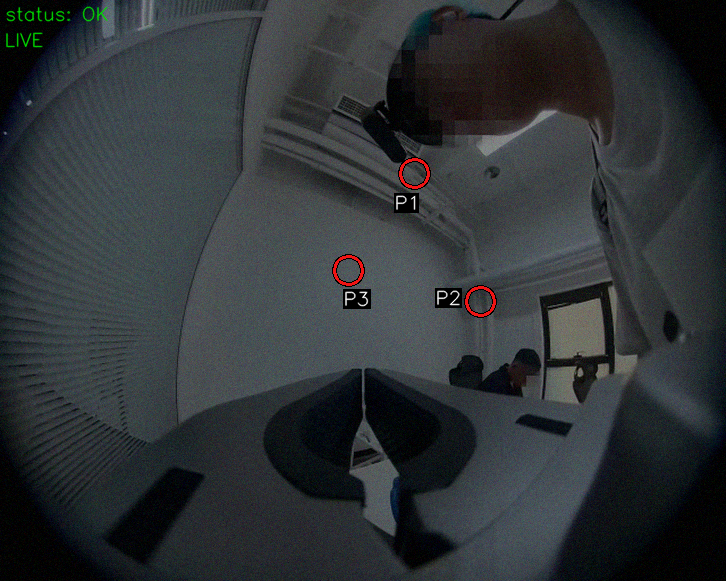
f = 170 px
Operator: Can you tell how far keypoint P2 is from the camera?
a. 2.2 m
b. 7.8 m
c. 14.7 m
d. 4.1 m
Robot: a
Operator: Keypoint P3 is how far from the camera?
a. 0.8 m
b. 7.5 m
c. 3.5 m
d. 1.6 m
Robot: d
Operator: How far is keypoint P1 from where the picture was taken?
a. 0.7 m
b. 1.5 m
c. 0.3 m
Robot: b
